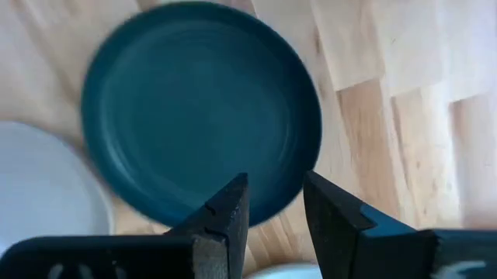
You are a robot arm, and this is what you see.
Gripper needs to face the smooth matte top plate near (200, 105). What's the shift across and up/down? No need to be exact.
left: 6 cm; up: 1 cm
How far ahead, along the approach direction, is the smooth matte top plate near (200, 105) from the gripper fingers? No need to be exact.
12 cm
